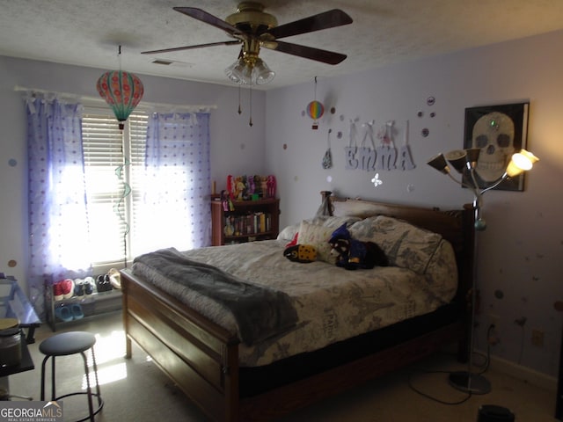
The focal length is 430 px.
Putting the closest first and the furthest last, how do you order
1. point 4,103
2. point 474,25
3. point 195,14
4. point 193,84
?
point 195,14 < point 474,25 < point 4,103 < point 193,84

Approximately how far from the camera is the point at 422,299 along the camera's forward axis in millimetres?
2959

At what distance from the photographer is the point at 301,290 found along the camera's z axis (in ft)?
8.42

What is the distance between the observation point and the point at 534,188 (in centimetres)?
293

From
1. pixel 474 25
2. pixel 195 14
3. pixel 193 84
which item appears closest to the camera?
pixel 195 14

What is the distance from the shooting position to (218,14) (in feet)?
8.23

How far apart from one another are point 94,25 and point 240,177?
2.59 metres

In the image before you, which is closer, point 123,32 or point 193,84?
point 123,32

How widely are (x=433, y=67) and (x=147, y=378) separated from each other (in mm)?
3255

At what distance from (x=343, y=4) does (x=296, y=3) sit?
25 centimetres

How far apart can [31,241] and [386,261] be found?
312 cm

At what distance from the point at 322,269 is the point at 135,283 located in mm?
1362

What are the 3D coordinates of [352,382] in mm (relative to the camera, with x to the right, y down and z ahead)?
(426, 1034, 2566)

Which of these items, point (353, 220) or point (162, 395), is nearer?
point (162, 395)

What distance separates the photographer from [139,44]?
124 inches

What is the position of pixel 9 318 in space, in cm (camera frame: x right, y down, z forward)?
(-134, 53, 211)

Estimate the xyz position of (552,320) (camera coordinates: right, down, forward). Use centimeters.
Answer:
(184, 74, 290)

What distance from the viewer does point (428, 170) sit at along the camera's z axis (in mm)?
3557

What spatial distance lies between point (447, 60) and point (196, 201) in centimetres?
291

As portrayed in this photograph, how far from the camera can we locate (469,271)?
10.6 ft

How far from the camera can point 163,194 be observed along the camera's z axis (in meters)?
4.59

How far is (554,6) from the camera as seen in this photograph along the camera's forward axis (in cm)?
232

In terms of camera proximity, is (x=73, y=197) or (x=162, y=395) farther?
(x=73, y=197)
